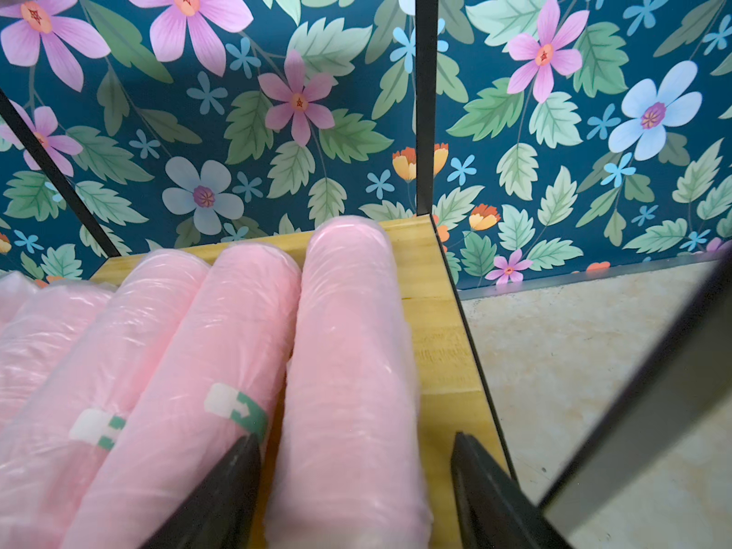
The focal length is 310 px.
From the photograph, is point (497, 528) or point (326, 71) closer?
point (497, 528)

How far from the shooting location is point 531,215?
15.89 inches

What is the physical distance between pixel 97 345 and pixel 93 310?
47mm

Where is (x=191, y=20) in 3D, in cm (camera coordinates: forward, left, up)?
(25.7, 14.8, 20.2)

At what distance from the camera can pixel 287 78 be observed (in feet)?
0.949

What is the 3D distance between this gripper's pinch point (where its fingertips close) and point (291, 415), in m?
0.024

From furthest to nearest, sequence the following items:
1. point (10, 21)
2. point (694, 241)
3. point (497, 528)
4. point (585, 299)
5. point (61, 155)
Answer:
point (694, 241) > point (585, 299) > point (61, 155) > point (10, 21) > point (497, 528)

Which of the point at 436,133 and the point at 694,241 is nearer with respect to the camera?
the point at 436,133

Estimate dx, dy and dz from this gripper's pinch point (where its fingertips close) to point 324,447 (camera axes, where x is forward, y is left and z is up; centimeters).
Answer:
(-1.2, 1.0, 0.7)

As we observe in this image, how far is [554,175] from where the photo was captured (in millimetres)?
374

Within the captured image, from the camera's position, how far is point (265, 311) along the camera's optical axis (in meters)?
0.134

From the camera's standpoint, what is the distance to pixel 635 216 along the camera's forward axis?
1.361ft

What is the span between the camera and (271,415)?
0.376 ft

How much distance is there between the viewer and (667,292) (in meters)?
0.394

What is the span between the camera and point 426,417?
0.134m

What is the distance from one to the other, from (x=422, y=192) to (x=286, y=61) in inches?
6.86

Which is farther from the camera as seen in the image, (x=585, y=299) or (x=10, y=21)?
(x=585, y=299)

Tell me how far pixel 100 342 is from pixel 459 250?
39.1 centimetres

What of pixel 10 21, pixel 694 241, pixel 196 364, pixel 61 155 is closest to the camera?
pixel 196 364

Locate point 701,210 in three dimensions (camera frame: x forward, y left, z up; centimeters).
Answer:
(41.5, -44.5, 8.0)

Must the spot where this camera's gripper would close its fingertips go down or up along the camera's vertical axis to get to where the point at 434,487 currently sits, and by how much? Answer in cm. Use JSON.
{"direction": "down", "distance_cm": 2.4}

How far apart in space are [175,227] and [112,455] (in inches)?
12.71

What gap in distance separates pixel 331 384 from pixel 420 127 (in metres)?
0.183

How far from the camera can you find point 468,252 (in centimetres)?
43.2

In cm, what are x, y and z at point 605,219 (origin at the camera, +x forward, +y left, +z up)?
(41.4, -31.8, 6.9)

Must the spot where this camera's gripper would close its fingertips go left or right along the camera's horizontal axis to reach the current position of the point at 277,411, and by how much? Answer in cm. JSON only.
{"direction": "left", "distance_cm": 3.5}

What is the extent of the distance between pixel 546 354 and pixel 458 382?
0.265 metres
